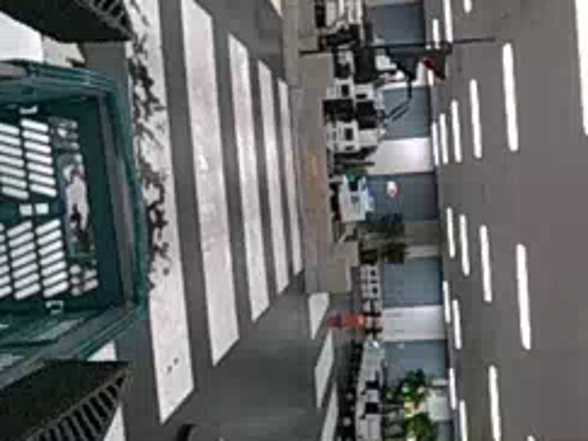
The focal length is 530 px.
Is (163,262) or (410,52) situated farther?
(410,52)

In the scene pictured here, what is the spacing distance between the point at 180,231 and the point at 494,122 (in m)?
5.46

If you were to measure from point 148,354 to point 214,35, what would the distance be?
7.470ft

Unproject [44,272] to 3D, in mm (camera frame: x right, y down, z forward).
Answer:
(-216, 45, 474)

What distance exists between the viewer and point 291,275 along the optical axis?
230.36 inches

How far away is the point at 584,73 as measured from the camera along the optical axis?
147.79 inches

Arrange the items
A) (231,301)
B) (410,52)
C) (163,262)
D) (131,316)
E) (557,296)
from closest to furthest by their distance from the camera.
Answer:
(131,316)
(163,262)
(231,301)
(557,296)
(410,52)

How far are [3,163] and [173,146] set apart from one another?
242.1 centimetres

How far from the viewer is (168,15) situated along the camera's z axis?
2.87 m

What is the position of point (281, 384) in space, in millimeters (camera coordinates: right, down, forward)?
(-103, 1524, 4977)

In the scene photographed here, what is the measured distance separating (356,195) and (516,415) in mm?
4375

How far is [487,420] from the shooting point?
9.03 metres

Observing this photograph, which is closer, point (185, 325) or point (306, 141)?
point (185, 325)

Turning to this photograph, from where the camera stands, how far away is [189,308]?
2925 millimetres

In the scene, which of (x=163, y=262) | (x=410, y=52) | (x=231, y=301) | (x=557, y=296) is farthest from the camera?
(x=410, y=52)

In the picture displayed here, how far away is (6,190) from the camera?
475mm

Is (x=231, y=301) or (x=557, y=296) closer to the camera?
(x=231, y=301)

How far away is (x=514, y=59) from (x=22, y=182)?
243.91 inches

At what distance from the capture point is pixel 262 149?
15.961 feet

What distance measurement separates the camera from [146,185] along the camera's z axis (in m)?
2.51

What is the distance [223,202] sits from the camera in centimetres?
364.0

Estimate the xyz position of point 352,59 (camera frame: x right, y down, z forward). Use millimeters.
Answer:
(1018, -2802, 8977)

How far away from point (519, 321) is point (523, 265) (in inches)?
34.56
